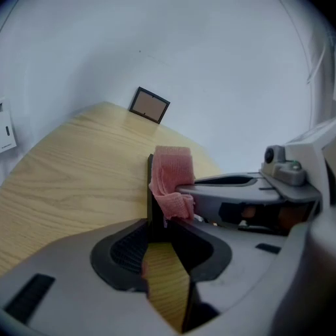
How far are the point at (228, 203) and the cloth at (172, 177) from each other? Looks like 64 millimeters.
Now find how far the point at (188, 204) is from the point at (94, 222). Roughly 96 millimeters in a straight line.
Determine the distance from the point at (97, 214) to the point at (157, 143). Around 230 millimeters, point to point.
